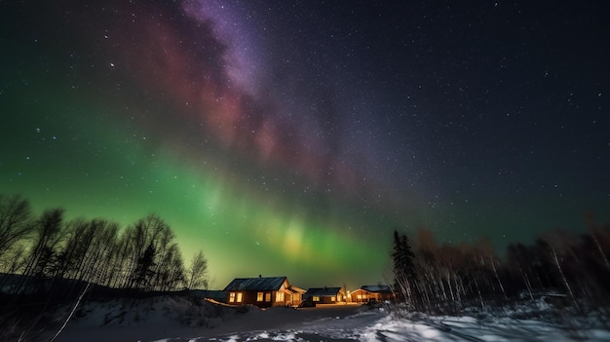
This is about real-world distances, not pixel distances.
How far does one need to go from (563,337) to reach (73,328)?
27254 mm

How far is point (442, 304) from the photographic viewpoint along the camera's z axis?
25203mm

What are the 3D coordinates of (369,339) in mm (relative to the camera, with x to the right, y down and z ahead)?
(2392, 6222, 9352)

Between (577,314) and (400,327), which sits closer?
(400,327)

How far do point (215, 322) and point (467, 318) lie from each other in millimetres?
19886

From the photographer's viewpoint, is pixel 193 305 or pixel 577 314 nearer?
pixel 577 314

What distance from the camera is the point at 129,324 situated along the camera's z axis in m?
20.5

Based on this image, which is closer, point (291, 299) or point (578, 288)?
point (578, 288)

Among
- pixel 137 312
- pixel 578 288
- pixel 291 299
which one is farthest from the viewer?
pixel 291 299

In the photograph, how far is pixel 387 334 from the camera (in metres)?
9.95

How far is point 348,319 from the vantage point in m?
22.8

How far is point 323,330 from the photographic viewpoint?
44.4 feet

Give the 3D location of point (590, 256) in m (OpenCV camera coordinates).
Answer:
(45.15, 13.54, 40.00)

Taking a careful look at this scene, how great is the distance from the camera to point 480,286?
145 ft

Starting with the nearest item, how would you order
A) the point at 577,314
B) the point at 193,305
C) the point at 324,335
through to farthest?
the point at 324,335, the point at 577,314, the point at 193,305

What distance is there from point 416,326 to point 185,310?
22.7 meters

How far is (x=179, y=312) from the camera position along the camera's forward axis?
947 inches

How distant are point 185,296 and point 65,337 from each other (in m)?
17.6

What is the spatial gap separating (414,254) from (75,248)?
51.4 meters

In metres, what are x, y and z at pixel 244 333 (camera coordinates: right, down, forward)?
(-3.22, 8.61, 13.41)

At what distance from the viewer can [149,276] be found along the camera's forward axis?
35406 mm

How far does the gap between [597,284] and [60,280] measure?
227ft

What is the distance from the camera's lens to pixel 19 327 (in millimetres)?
15484
